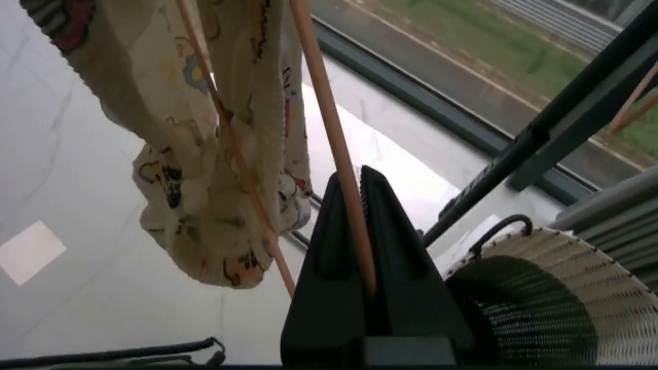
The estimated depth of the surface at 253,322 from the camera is 95cm.
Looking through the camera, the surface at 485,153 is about 133cm away.
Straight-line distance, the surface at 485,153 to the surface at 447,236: 41cm.
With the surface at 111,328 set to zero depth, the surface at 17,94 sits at 31cm.
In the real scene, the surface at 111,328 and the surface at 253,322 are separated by 38cm, point to point.
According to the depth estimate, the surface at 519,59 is 112cm from the camera.
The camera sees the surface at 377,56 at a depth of 145cm.
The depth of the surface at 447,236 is 115cm.
